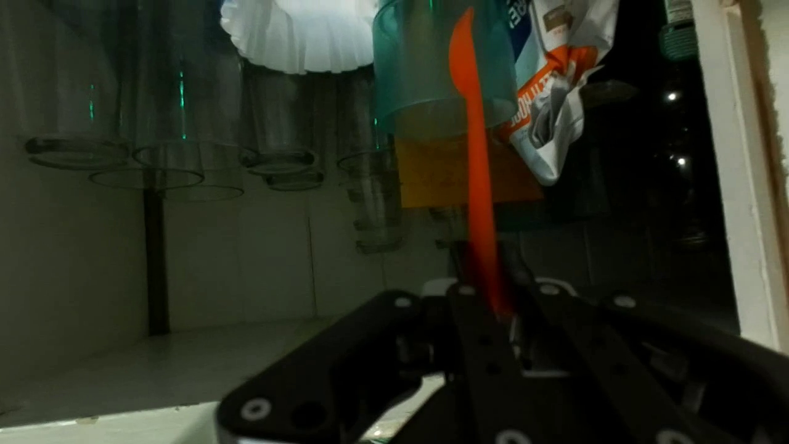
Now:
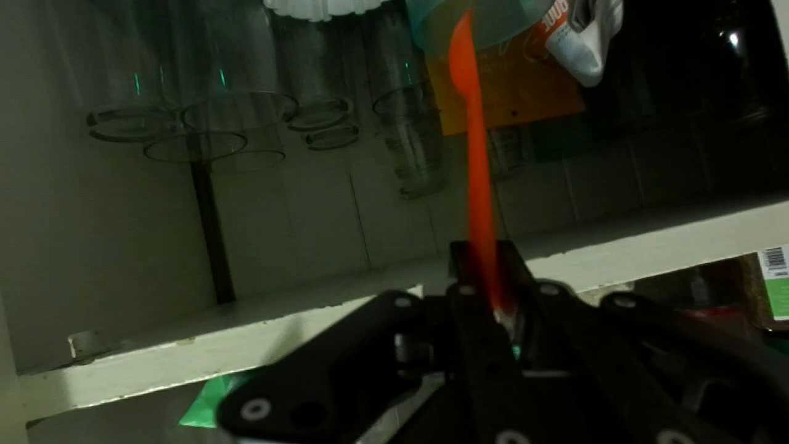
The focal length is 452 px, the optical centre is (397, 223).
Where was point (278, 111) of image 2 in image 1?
[240, 156]
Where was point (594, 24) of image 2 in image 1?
[552, 143]
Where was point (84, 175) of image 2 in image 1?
[15, 202]
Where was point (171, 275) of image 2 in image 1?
[101, 307]
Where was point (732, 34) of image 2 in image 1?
[681, 160]
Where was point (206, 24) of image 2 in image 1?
[174, 65]
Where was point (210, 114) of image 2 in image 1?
[166, 153]
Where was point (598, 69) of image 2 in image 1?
[553, 177]
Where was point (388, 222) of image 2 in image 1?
[340, 272]
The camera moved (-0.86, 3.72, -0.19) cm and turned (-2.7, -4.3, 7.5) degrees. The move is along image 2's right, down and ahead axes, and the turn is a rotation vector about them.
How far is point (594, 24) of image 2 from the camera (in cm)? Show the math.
In image 1: (552, 143)
Lens distortion: small
Corrected for the turn = (552, 143) rotated by (2.7, 4.3, -7.5) degrees = (579, 96)
Parallax in y = 96 − 24 = 72 px
Pixels from centre = 96 − 223 = -127 px
Depth = (focal length × move down − pixels from centre × move ahead) / parallax = (452 × 3.72 − (-127) × (-0.19)) / 72 = (1681.44 − 24.13) / 72 = 1657.31 / 72 = 23.0 cm
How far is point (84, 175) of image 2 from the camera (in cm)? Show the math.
In image 1: (15, 202)
Lens distortion: small
Corrected for the turn = (15, 202) rotated by (2.7, 4.3, -7.5) degrees = (69, 228)
Parallax in y = 228 − 175 = 53 px
Pixels from centre = 228 − 223 = 5 px
Depth = (focal length × move down − pixels from centre × move ahead) / parallax = (452 × 3.72 − 5 × (-0.19)) / 53 = (1681.44 − (-0.95)) / 53 = 1682.39 / 53 = 31.7 cm
